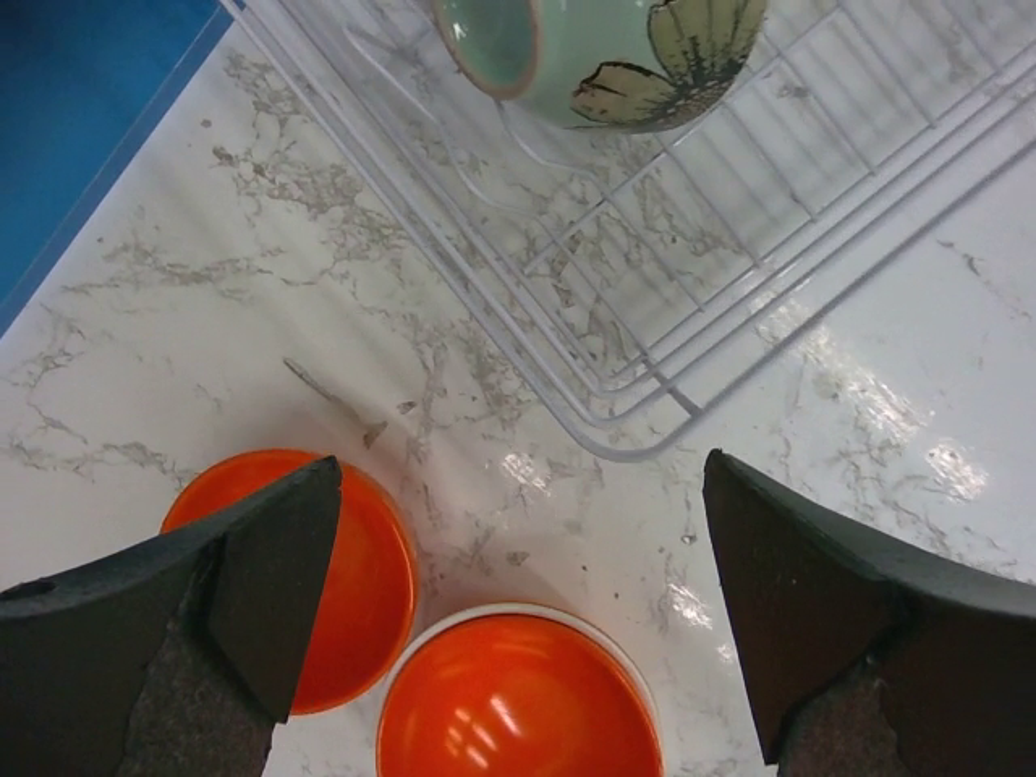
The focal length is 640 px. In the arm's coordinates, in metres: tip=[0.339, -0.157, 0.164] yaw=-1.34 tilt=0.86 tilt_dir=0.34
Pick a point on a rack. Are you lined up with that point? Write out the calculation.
Rack: at (632, 266)
Going straight down, the gripper lands at: (563, 420)
Error right in the picture: about 0.032 m
Error up in the picture: about 0.073 m
Picture right, in the arm's axes = (cos(yaw), sin(yaw)) = (cos(-1.34), sin(-1.34)) = (0.229, -0.973)
Picture up, in the arm's axes = (-sin(yaw), cos(yaw)) = (0.973, 0.229)
Move = error right * picture right + error up * picture up = 0.032 * (0.229, -0.973) + 0.073 * (0.973, 0.229) = (0.078, -0.014) m
New position = tip + move = (0.339, -0.157) + (0.078, -0.014) = (0.417, -0.171) m
Distance to move = sqrt(0.078^2 + (-0.014)^2) = 0.079 m
Lined up (within 0.02 m)? 0.079 >= 0.02, so no
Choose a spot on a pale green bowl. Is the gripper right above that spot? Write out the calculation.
Pale green bowl: at (632, 65)
Going straight down, the gripper lands at: (563, 420)
Error right in the picture: about 0.028 m
Error up in the picture: about 0.116 m
Picture right, in the arm's axes = (cos(yaw), sin(yaw)) = (cos(-1.34), sin(-1.34)) = (0.229, -0.973)
Picture up, in the arm's axes = (-sin(yaw), cos(yaw)) = (0.973, 0.229)
Move = error right * picture right + error up * picture up = 0.028 * (0.229, -0.973) + 0.116 * (0.973, 0.229) = (0.119, -0.001) m
New position = tip + move = (0.339, -0.157) + (0.119, -0.001) = (0.458, -0.158) m
Distance to move = sqrt(0.119^2 + (-0.001)^2) = 0.119 m
Lined up (within 0.02 m)? 0.119 >= 0.02, so no
